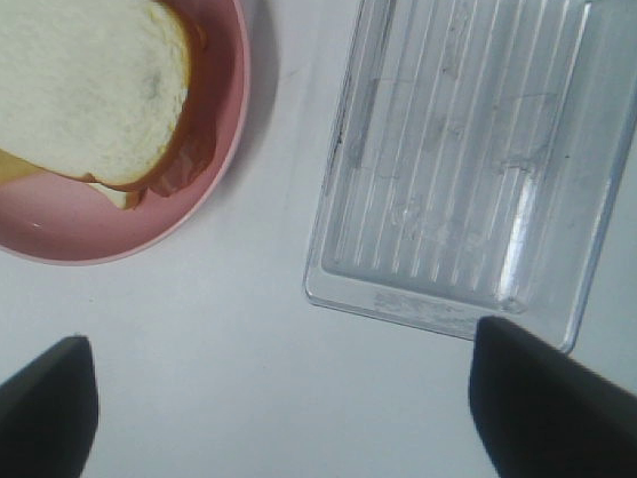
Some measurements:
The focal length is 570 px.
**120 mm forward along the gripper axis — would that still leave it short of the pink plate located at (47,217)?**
Yes

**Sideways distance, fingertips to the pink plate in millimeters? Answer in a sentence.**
Taken left-right from the claw, the pink plate is located 128 mm left.

